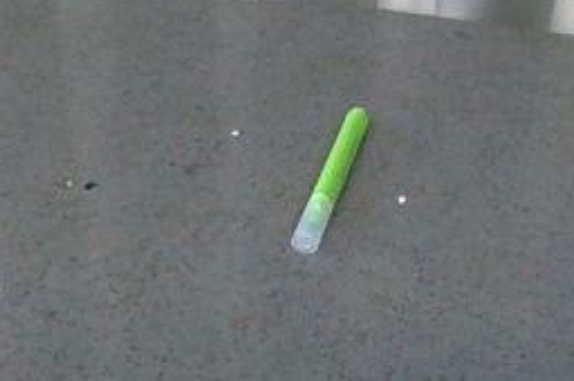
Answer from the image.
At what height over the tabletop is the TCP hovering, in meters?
0.278 metres.

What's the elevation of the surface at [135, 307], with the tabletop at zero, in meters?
0.000 metres.

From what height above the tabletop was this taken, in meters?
0.349 metres.

